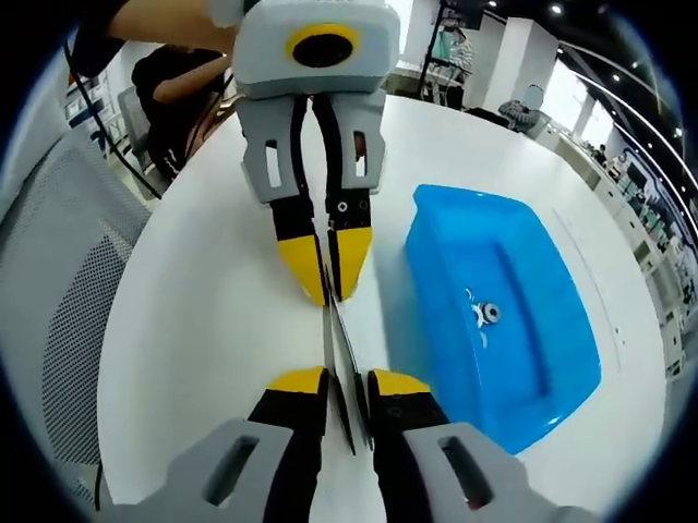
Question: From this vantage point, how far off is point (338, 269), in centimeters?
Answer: From the viewpoint of this photo, point (338, 269) is 13.2 cm away.

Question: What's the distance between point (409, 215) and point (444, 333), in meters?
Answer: The segment joining point (409, 215) and point (444, 333) has a length of 0.121 m.

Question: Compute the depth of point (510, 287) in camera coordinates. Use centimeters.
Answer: From the lens, point (510, 287) is about 16.4 cm away.

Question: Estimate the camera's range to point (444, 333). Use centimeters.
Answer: The z-distance from the camera to point (444, 333) is 11.6 cm.

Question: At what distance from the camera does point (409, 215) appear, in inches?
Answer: From the lens, point (409, 215) is about 8.0 in away.

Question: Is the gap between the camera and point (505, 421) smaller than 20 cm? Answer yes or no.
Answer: Yes.

